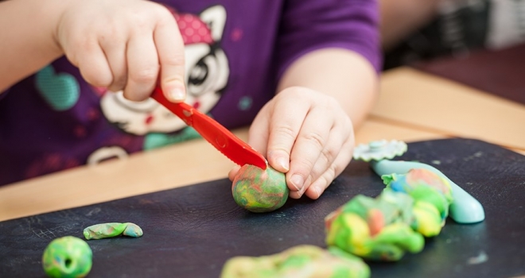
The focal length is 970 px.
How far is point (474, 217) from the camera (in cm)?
58.7
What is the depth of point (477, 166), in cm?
68.3
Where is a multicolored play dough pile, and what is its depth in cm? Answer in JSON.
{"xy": [391, 216], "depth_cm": 54.3}
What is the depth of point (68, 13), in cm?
69.3
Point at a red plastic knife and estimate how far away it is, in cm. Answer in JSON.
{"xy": [213, 133], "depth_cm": 64.3}
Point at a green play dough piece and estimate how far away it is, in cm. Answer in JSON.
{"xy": [112, 230], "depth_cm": 61.4}
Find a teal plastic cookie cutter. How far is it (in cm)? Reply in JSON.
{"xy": [390, 167], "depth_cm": 67.5}
